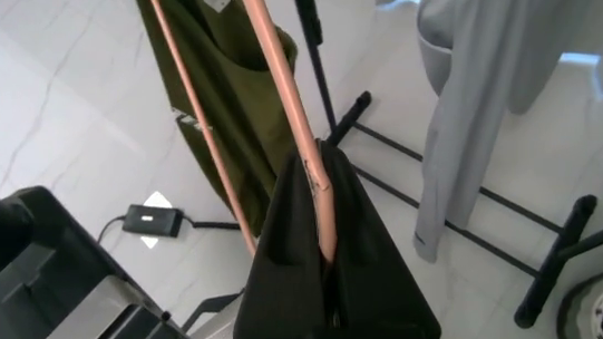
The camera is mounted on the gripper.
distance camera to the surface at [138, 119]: 1.53 metres
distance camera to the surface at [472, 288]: 1.02 metres
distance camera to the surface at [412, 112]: 1.29 metres
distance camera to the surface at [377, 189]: 1.19 metres
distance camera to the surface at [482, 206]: 1.10 metres
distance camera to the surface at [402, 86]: 1.35 metres
